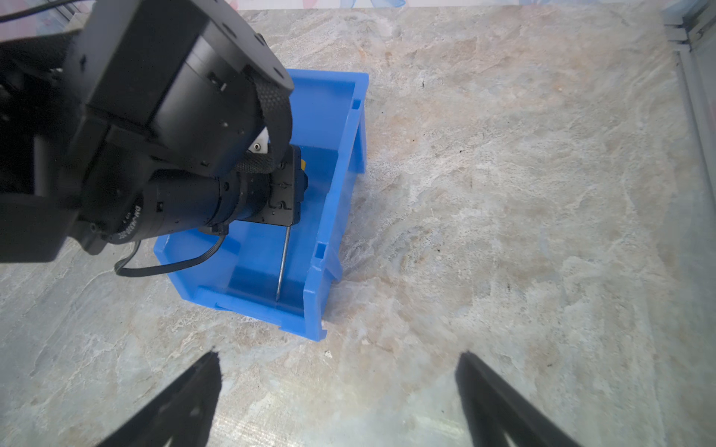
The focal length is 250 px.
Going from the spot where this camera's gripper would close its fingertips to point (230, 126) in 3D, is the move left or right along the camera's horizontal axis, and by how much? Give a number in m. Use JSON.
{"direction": "left", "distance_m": 0.049}

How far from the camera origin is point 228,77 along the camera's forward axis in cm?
10.0

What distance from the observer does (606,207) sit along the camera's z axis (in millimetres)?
282

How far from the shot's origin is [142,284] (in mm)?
337

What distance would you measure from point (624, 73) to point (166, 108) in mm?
518

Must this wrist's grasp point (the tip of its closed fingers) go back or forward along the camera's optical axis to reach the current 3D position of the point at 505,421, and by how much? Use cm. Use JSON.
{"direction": "back", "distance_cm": 2.6}

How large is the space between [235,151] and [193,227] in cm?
6.6

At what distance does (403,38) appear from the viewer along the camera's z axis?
1.338 feet

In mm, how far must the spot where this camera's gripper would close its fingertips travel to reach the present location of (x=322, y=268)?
101

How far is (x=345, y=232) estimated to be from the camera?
317mm

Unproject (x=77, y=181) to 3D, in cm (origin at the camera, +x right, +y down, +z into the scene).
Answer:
(-10.5, -1.5, 10.0)

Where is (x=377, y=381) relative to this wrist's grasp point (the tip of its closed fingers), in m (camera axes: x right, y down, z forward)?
(0.038, 0.106, 0.167)

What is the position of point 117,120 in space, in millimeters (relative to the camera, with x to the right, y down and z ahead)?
(-86, -37, 97)

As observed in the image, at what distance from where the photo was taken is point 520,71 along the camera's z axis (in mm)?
355

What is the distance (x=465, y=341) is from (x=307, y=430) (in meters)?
0.184

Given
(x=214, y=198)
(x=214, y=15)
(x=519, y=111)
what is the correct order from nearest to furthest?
(x=214, y=15), (x=214, y=198), (x=519, y=111)

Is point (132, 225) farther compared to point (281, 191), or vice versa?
point (281, 191)

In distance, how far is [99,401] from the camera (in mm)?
297

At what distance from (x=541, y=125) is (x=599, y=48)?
0.150m

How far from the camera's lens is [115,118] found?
0.315 feet

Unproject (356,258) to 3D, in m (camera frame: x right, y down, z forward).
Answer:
(0.018, 0.042, 0.305)

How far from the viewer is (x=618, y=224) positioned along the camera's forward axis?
0.275 metres

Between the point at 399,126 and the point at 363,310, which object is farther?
the point at 399,126

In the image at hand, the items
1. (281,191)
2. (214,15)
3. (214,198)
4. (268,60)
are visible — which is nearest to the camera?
(214,15)

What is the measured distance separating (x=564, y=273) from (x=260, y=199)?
1.045 ft

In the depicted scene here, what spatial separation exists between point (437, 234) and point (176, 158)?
0.268 meters
